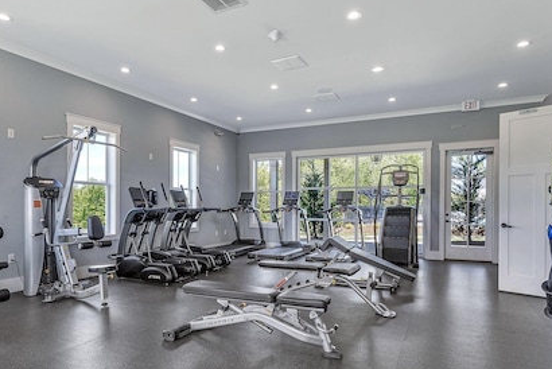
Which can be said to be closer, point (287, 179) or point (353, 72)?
point (353, 72)

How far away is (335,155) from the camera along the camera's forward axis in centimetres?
964

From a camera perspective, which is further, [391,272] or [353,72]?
[353,72]

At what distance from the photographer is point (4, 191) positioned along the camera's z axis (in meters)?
4.87

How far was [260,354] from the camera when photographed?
2.96m

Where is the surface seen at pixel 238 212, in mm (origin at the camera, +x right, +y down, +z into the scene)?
(-1024, 761, 10275)

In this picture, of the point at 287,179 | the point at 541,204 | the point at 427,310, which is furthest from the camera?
the point at 287,179

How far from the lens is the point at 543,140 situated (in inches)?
205

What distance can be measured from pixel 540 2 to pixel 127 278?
6257mm

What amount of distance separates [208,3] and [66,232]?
3.35m

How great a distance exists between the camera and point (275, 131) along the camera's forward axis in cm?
1033

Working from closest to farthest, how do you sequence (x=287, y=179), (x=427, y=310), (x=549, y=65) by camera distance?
(x=427, y=310)
(x=549, y=65)
(x=287, y=179)

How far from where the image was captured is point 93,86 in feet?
20.7

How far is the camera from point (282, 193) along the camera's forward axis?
10125mm

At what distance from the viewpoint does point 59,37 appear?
4871mm

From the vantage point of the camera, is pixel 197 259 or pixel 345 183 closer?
pixel 197 259

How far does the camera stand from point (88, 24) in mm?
4557

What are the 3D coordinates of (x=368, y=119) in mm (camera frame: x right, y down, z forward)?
(2113, -1495, 9296)

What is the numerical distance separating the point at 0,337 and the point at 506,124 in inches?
252

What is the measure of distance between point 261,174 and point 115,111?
466 centimetres

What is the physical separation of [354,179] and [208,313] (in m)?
6.23

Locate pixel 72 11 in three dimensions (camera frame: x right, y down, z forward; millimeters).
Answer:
(-2272, -1910, 4227)

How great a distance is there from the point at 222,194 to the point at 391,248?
454cm
